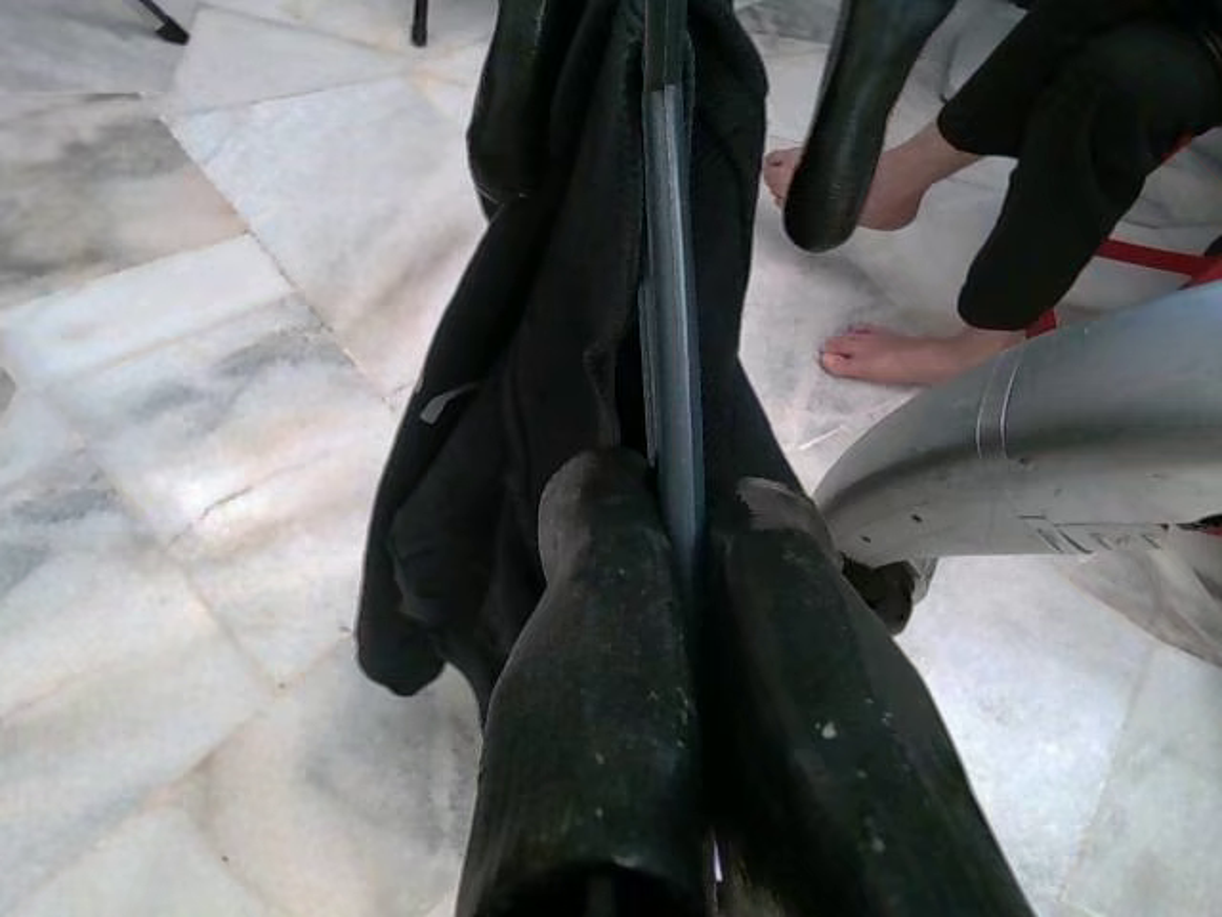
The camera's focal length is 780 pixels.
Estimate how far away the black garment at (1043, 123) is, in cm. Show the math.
Physical span ≈ 20.6 cm
Edges: (981, 67), (1133, 204)
Span in the image = √((1133 − 981)² + (204 − 67)²) = 205 px
Distance from the camera = focal length × physical span ÷ span in the image = 780 × 20.6 ÷ 205 = 78.4 cm
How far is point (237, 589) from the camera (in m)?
0.812
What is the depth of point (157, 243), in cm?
97.9
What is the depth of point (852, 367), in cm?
103.0
